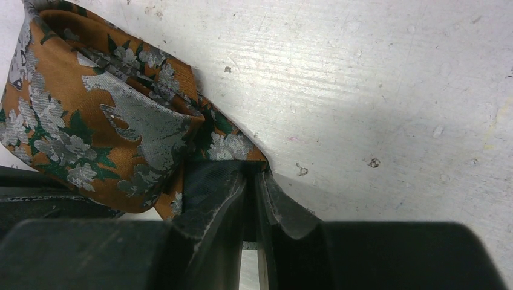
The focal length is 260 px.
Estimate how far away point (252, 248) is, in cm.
15.7
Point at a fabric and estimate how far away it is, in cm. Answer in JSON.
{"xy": [109, 119], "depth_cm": 11.6}
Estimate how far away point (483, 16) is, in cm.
11.5
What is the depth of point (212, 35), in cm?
15.2
